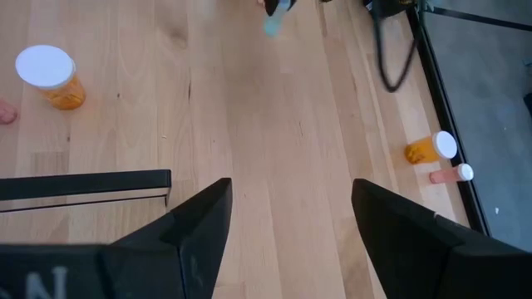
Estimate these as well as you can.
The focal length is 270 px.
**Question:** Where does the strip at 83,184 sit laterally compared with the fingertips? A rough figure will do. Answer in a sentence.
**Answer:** Lining my fingers up with the strip at 83,184 takes a sideways move of 11 centimetres left.

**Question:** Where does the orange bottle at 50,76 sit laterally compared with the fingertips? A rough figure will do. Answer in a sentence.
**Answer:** Lining my fingers up with the orange bottle at 50,76 takes a sideways move of 22 centimetres left.

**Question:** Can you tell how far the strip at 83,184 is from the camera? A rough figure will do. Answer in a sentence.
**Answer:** Measured from the camera, the strip at 83,184 is 15 centimetres away.

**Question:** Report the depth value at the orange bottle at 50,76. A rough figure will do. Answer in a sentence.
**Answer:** The orange bottle at 50,76 is at a depth of 26 centimetres.

